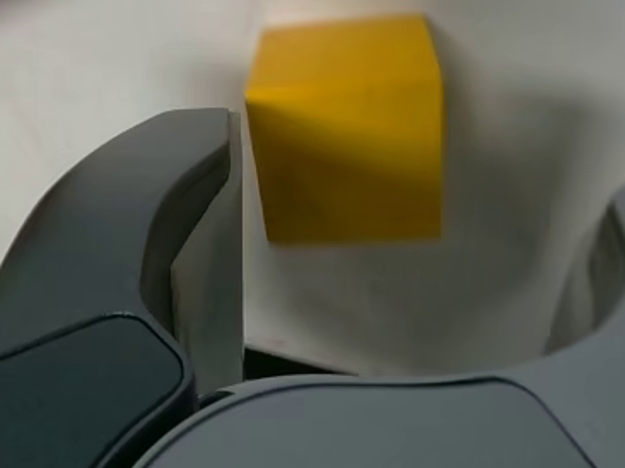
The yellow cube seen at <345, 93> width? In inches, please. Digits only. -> 1.4
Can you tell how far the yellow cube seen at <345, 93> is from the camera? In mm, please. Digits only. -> 127
